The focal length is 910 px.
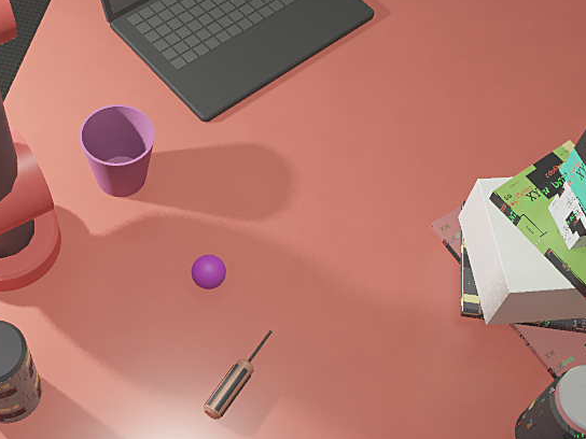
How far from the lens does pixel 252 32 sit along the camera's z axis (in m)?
1.232

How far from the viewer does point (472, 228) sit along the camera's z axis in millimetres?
1059

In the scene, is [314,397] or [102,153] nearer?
[314,397]

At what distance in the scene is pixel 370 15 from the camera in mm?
1270

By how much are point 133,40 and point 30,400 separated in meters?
0.510

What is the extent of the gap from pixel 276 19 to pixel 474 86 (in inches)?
11.20

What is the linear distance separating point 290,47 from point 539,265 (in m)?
0.457

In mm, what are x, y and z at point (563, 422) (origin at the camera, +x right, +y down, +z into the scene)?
(260, 195, 885)

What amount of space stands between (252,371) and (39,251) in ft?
0.893

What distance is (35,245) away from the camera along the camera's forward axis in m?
1.011

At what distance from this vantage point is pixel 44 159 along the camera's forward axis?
3.641ft

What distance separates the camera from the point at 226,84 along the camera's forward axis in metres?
1.183

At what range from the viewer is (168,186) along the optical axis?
1109 mm

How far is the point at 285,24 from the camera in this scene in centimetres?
124.6

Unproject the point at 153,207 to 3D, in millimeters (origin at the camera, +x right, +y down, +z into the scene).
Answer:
(-168, -15, 1092)
